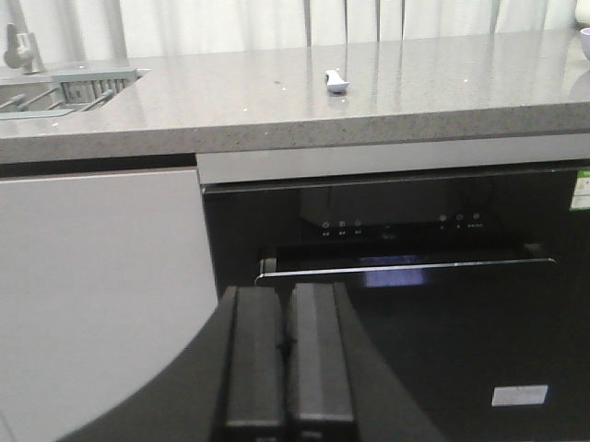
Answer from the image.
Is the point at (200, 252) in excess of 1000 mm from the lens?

No.

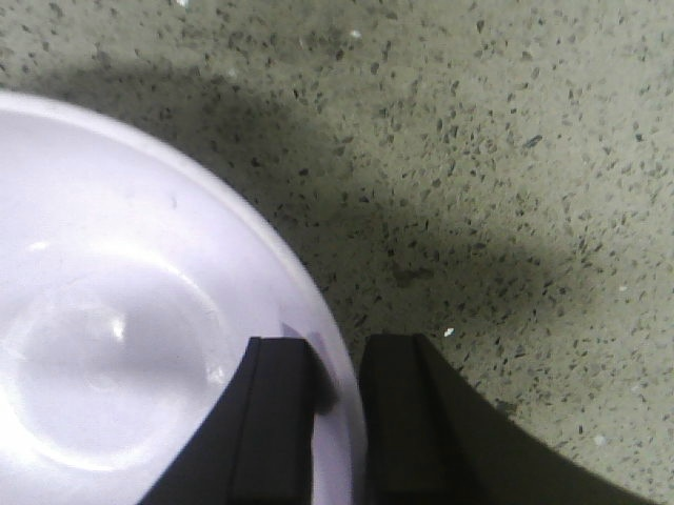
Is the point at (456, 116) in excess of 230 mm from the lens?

No.

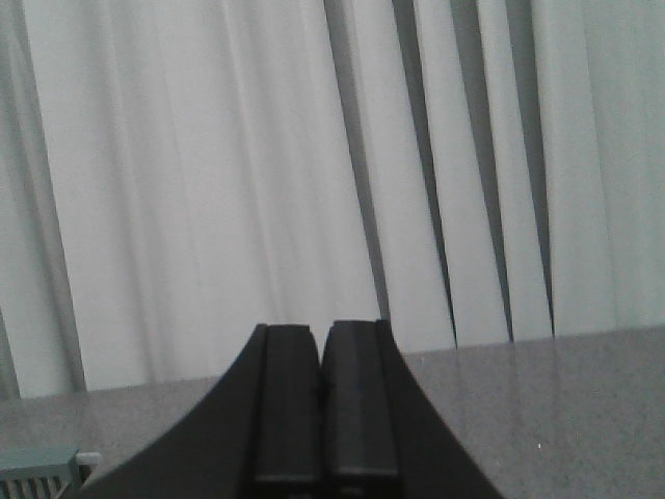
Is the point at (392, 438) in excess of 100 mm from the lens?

No.

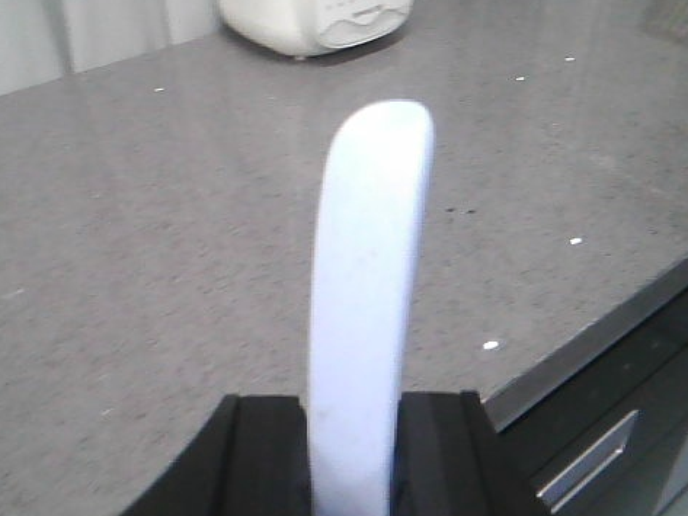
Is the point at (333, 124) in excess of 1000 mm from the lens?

No.

